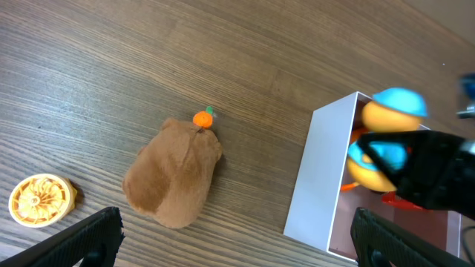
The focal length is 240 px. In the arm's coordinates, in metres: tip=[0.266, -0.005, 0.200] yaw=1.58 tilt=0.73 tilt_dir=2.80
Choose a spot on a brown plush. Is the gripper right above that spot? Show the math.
Brown plush: pixel (167, 180)
Where the gripper would land: (192, 199)
Offset right in the image ~ -0.024 m
Offset up in the image ~ 0.017 m
Image right, in the arm's axes = (cos(yaw), sin(yaw)) = (cos(1.58), sin(1.58)) = (-0.009, 1.000)
Image up, in the arm's axes = (-sin(yaw), cos(yaw)) = (-1.000, -0.009)
Move = offset right * image right + offset up * image up = -0.024 * (-0.009, 1.000) + 0.017 * (-1.000, -0.009) = (-0.017, -0.024) m
New position = tip + move = (0.266, -0.005) + (-0.017, -0.024) = (0.249, -0.029) m
Length of the move = sqrt((-0.017)**2 + (-0.024)**2) = 0.029 m
Lined up (within 0.02 m)? 0.029 >= 0.02, so no
